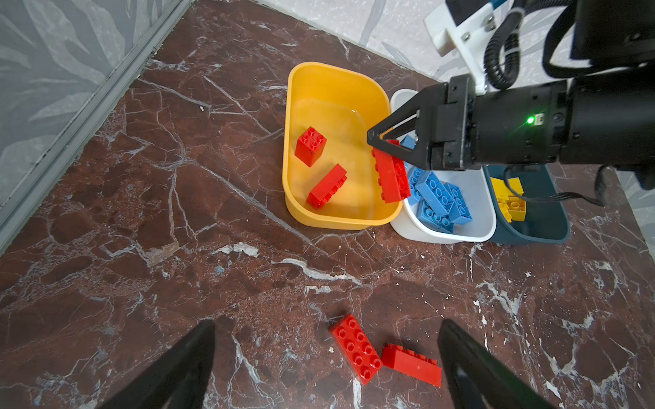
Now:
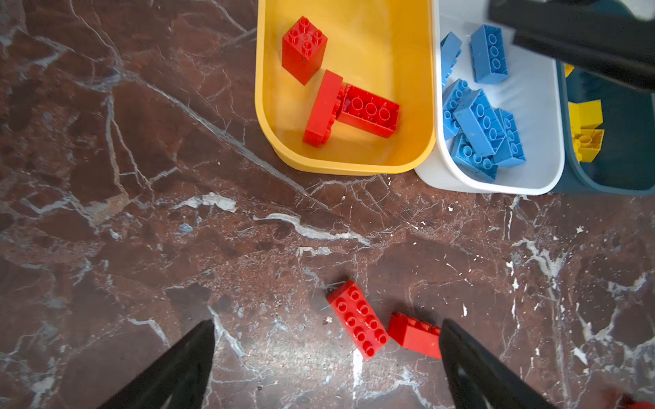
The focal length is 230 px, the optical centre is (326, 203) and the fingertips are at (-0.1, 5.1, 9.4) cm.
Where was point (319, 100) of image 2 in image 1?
[321, 176]
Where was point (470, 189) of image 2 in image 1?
[435, 239]
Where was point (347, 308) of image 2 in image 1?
[346, 335]
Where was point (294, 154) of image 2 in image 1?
[305, 211]
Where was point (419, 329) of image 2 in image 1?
[406, 353]
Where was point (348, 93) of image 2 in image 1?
[341, 172]
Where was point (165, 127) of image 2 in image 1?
[211, 194]
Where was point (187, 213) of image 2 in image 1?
[221, 257]
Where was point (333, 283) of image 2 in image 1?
[333, 317]
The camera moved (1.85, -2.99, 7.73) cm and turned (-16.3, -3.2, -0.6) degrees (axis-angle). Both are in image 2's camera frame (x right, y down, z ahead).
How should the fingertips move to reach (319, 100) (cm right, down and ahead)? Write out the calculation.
In image 1: (321, 176)
Lens distortion: small
With the camera's turn undone = (321, 176) rotated by (16.3, 3.2, 0.6) degrees = (335, 105)
Shift in x = 335 - 319 = 16 px
Pixels from centre = 335 - 326 = 9 px
Depth = (focal length × move right - pixels from centre × move ahead) / shift = (230 × 1.85 - 9 × 7.73) / 16 = (425.5 - 69.57) / 16 = 355.93 / 16 = 22.2 cm
Right of the camera ≈ -0.7 cm
Down from the camera ≈ -9.3 cm
From the fingertips = (right, down, depth) - fingertips = (-0.7, -9.3, 22.2) - (-0.1, 5.1, 9.4) = (-0.6, -14.4, 12.8) cm
Is that point where the fingertips would close? no
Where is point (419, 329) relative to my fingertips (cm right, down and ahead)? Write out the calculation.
In image 1: (406, 353)
Lens distortion: small
With the camera's turn undone = (406, 353) rotated by (16.3, 3.2, 0.6) degrees = (408, 275)
Shift in y = 275 - 329 = -54 px
Pixels from centre = 275 - 203 = 72 px
Depth = (focal length × move down - pixels from centre × move ahead) / shift = (230 × (-2.99) - 72 × 7.73) / (-54) = (-687.7 - 556.56) / (-54) = -1244.26 / (-54) = 23.0 cm
Right of the camera ≈ 9.3 cm
Down from the camera ≈ 11.8 cm
From the fingertips = (right, down, depth) - fingertips = (9.3, 11.8, 23.0) - (-0.1, 5.1, 9.4) = (9.4, 6.7, 13.6) cm
Is that point where the fingertips would close? no
